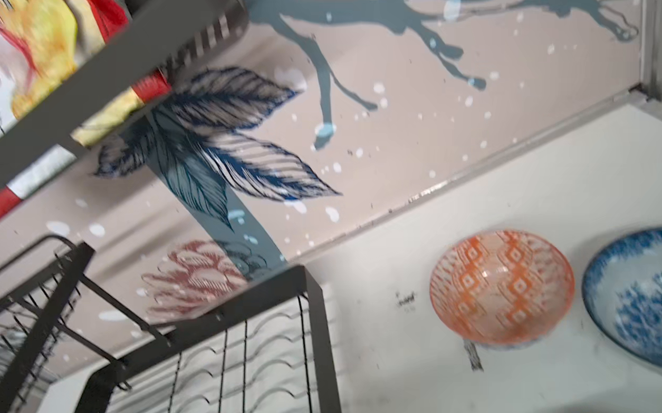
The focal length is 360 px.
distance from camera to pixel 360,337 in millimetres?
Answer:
429 mm.
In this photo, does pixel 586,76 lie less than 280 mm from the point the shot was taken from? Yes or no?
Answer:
No
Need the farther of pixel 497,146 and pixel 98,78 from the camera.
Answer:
Pixel 497,146, it's more distant.
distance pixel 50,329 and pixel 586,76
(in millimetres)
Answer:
About 687 mm, straight-line.
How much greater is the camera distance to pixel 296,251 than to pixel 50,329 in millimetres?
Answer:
319 mm farther.
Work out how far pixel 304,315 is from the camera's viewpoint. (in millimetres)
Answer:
Roughly 464 mm from the viewpoint.
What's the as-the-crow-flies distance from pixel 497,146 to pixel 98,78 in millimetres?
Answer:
514 mm
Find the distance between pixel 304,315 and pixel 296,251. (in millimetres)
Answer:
That's roughly 174 mm.
